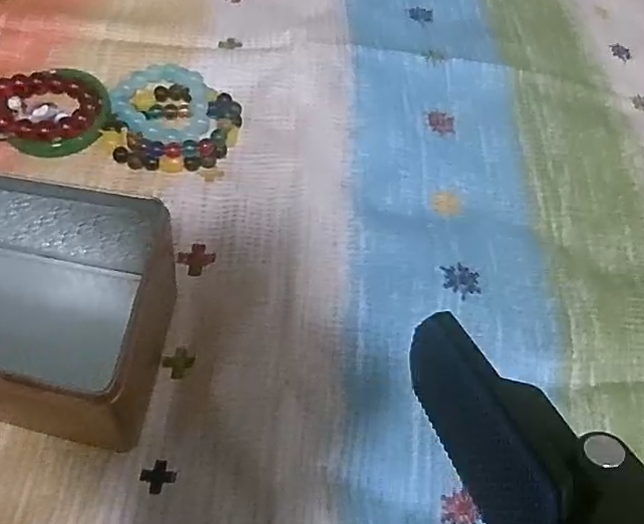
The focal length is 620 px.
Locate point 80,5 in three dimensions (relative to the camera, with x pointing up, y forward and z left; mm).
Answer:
(191, 407, 177)

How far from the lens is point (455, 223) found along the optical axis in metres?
0.348

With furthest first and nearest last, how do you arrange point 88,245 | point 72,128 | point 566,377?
point 72,128 > point 566,377 > point 88,245

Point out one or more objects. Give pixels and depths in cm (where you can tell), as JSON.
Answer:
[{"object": "empty silver metal tin", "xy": [19, 300], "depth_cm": 27.9}, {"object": "green bangle", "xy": [44, 106]}]

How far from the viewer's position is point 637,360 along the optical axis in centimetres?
31.4

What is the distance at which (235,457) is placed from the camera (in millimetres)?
261

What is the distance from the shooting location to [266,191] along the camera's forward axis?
34.1 centimetres

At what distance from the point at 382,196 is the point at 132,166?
145 mm

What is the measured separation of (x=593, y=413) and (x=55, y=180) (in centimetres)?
32.4

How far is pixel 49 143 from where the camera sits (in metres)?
0.336

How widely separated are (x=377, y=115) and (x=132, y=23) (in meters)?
0.189

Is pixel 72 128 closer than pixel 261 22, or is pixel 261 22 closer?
pixel 72 128

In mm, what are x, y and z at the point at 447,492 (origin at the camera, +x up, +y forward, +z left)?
(-105, 265, -61)

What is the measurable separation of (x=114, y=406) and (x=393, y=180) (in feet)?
0.692

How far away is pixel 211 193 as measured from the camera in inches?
13.27

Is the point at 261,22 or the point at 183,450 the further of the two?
the point at 261,22

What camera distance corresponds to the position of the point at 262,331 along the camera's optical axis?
296 millimetres

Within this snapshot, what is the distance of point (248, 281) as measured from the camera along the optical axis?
31.1 cm
